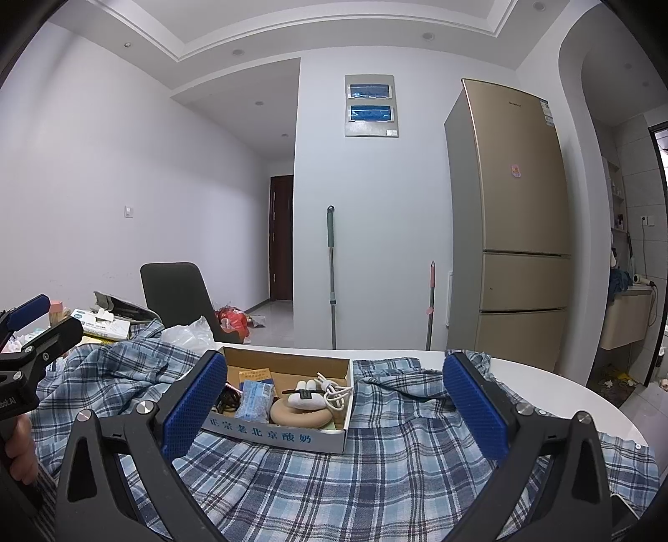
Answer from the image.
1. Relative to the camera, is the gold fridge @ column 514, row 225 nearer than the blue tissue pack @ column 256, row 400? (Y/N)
N
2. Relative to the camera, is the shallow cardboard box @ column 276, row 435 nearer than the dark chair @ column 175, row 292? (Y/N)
Y
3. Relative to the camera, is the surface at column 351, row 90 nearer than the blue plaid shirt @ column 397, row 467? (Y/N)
N
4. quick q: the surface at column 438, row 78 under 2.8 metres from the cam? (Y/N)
Y
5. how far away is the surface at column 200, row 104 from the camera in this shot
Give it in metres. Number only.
1.879
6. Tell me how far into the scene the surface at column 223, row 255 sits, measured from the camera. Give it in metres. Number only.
2.966
